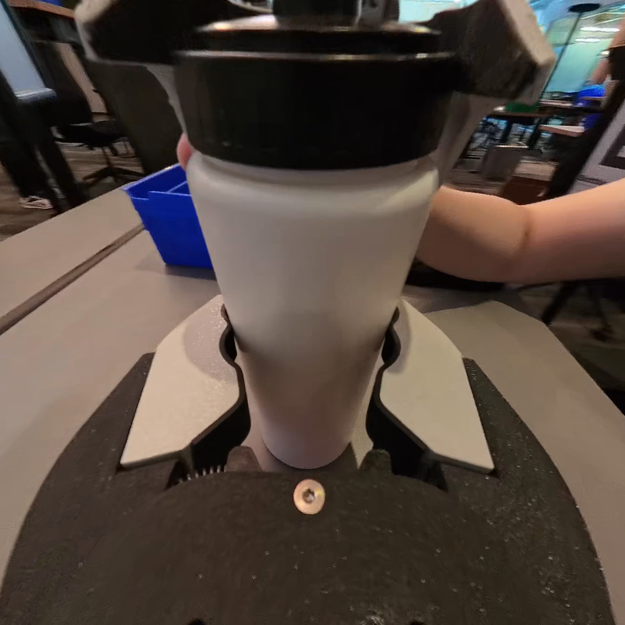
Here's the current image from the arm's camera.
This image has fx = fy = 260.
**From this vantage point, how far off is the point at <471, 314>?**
31.9 cm

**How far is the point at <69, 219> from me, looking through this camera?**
47.0 cm

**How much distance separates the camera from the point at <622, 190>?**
26.3 cm

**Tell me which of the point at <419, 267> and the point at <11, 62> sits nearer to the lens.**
the point at <419, 267>

